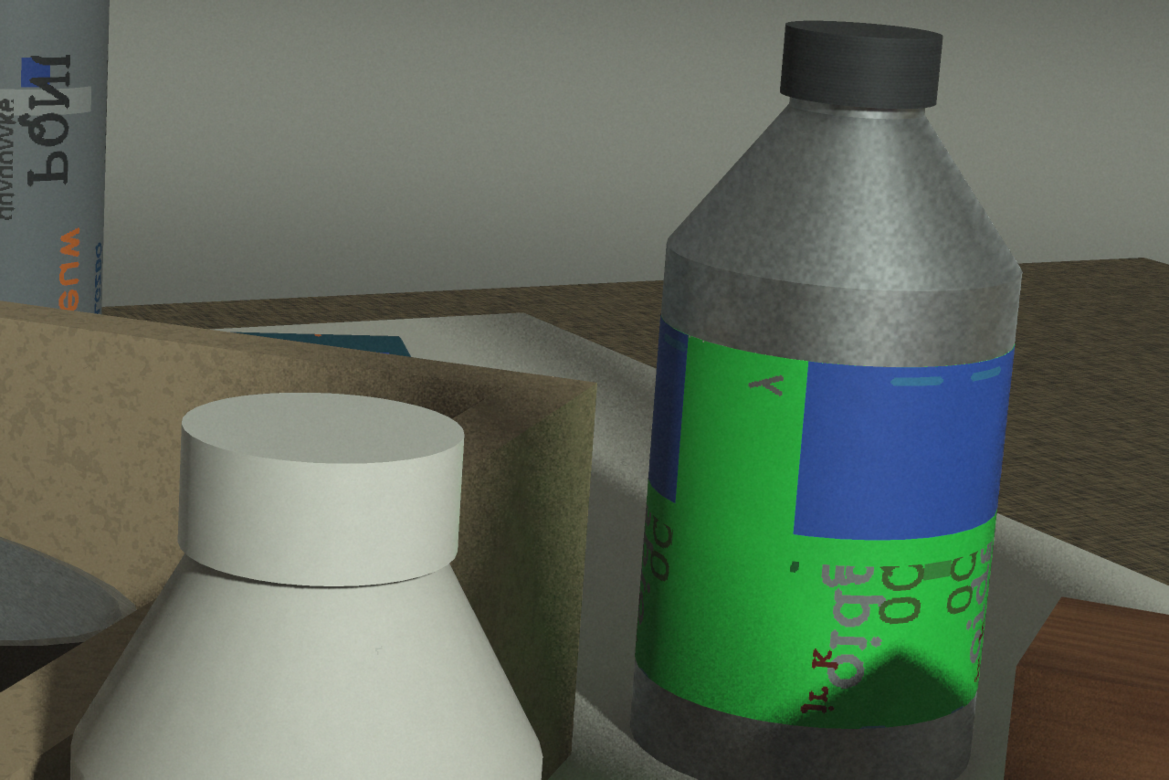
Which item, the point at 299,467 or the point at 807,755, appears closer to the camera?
the point at 299,467

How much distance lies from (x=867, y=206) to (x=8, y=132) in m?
0.237

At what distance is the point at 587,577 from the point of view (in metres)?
0.623

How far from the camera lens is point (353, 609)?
0.268 meters

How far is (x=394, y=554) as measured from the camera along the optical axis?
26.8 cm

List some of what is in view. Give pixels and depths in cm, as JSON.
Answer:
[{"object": "bottle", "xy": [826, 437], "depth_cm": 47.8}]

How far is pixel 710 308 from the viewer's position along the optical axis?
48.5 cm

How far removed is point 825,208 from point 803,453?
4.5cm

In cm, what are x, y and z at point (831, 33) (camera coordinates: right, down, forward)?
(4.6, -6.6, 48.3)

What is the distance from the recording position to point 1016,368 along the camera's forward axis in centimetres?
513.2

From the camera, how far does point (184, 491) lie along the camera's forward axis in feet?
0.895

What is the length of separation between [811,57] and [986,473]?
8.6cm

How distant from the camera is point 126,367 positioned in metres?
0.507

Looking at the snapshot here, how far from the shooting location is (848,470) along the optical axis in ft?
1.573

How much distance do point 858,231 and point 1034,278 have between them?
5.742 m

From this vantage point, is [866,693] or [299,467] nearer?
[299,467]

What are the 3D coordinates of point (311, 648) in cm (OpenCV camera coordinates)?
(-2.8, 2.6, 26.6)

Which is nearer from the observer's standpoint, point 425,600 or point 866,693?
point 425,600
